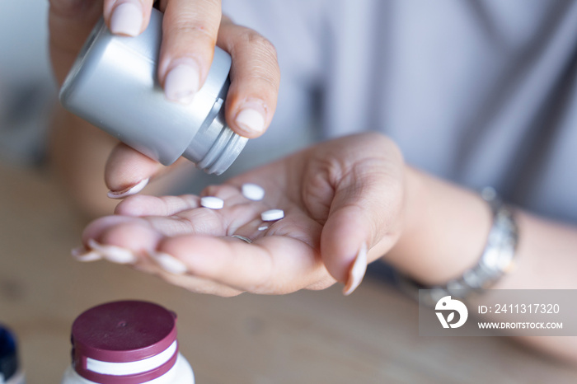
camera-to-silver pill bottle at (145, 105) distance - 31.8 centimeters
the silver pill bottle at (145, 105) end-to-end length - 8.0 centimeters
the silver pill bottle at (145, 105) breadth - 5.6 centimeters
